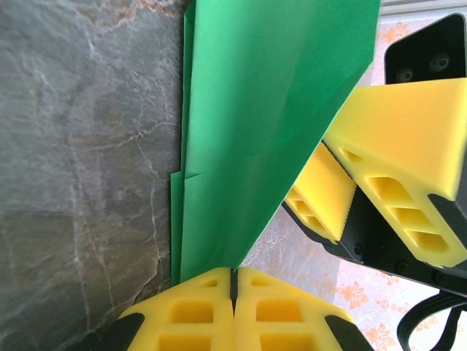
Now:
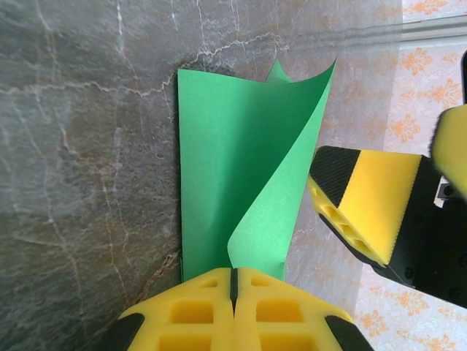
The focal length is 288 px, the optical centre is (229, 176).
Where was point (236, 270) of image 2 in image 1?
on the gripper
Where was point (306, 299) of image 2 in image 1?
on the gripper
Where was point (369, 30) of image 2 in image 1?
out of view
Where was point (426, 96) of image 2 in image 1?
hidden
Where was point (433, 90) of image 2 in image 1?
hidden
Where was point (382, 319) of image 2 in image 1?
[363, 290]
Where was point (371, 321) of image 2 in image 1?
[352, 292]
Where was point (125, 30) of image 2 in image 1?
out of view
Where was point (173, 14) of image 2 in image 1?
out of view
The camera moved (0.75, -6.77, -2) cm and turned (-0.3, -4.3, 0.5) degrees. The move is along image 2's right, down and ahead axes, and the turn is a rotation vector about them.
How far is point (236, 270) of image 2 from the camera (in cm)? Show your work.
Same point in image 1: it moves with the camera, so can't triangulate
Depth ≈ 8.8 cm
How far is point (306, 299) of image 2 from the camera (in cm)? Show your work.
Same point in image 1: it moves with the camera, so can't triangulate
Depth ≈ 7.0 cm
